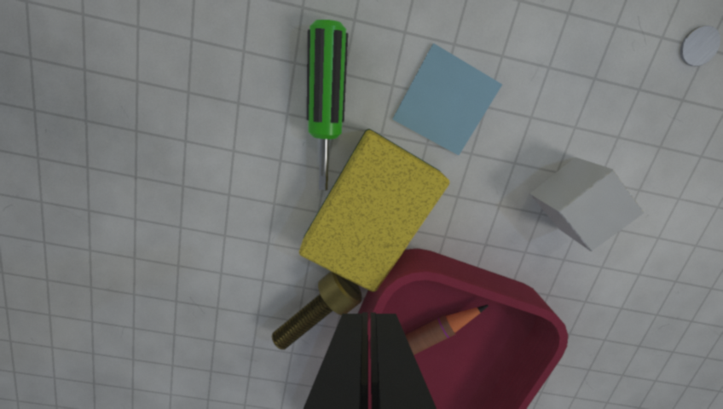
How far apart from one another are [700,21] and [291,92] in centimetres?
25.2

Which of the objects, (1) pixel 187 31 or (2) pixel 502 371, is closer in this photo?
(1) pixel 187 31

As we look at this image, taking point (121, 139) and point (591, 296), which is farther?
point (591, 296)

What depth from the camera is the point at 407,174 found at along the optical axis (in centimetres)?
21.1

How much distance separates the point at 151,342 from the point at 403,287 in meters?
0.20

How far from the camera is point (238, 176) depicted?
0.778 ft

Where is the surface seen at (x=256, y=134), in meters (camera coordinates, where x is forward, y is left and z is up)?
(0.228, 0.068, 0.046)

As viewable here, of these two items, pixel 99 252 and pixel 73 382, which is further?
pixel 73 382

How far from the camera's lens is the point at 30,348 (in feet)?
0.91

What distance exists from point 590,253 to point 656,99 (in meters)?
0.11

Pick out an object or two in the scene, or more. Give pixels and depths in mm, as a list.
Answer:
- sponge (373,211): 218 mm
- bolt (332,298): 235 mm
- coin (700,45): 215 mm
- tray (486,346): 283 mm
- marker (440,329): 260 mm
- tile (446,100): 222 mm

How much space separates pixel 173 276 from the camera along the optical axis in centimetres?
26.0

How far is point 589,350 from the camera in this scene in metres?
0.29

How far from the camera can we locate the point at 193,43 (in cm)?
21.0

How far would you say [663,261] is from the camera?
0.27m

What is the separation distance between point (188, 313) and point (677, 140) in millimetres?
368

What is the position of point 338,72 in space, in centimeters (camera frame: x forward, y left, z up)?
(19.9, 1.3, 7.4)

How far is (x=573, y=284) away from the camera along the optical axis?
270 millimetres
